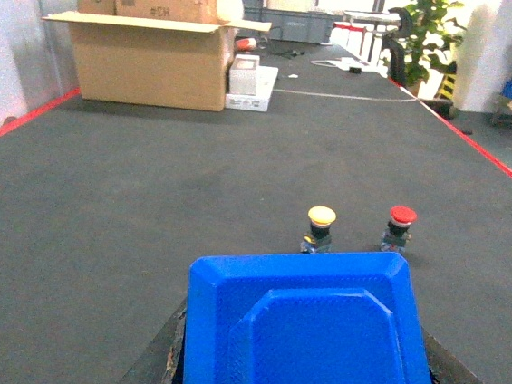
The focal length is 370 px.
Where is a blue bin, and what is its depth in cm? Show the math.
Location: (304, 343)
Opposite edges: (186, 343), (422, 343)
Apparent size = 422 - 186 = 236 px
Physical size ~ 4.5 cm
Depth = focal length * physical size / apparent size = 370 * 4.5 / 236 = 7.1 cm
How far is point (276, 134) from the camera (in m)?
1.05
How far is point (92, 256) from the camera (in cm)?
54.6
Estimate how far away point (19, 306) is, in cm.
45.6
